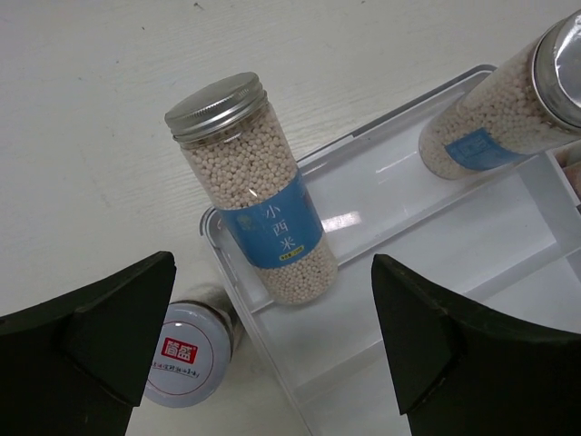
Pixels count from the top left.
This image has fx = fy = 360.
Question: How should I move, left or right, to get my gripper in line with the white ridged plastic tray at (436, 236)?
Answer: Right.

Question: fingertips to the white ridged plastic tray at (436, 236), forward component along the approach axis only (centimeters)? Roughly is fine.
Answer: 10 cm.

